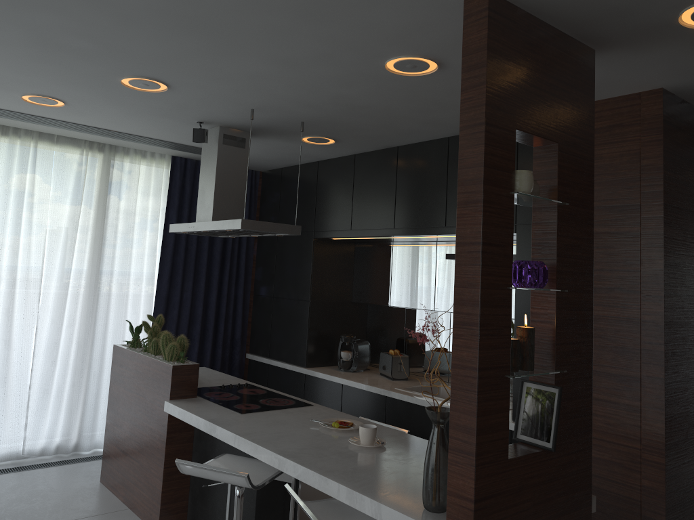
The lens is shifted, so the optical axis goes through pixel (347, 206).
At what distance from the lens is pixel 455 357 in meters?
1.98

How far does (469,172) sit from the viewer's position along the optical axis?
6.63ft

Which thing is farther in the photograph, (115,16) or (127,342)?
(127,342)

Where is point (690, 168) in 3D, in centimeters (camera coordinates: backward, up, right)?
(-309, 20, 178)

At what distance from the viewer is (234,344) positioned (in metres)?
5.79

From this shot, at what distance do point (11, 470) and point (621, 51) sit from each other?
15.9ft

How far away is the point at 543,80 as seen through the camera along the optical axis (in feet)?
7.35

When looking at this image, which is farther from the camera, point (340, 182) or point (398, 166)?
point (340, 182)

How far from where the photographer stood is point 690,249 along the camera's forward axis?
3038 millimetres

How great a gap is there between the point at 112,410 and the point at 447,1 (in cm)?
363

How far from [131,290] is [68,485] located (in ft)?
5.32

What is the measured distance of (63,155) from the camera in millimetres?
4913

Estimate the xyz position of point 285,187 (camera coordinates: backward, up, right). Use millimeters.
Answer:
(-5632, 176, -577)

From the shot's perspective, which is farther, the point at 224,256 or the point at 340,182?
the point at 224,256

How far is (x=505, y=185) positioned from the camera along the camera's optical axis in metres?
2.05

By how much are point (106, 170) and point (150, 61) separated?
2421mm

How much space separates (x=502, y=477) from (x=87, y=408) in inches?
160

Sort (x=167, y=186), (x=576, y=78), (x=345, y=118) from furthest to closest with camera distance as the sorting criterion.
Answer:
(x=167, y=186)
(x=345, y=118)
(x=576, y=78)

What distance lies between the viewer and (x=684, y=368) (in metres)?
2.91

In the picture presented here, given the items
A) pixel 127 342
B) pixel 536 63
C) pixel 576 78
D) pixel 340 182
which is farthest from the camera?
pixel 340 182

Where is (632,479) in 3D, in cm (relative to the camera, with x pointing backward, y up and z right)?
(-282, -129, 135)

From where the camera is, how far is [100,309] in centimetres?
505

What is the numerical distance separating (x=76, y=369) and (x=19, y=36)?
122 inches
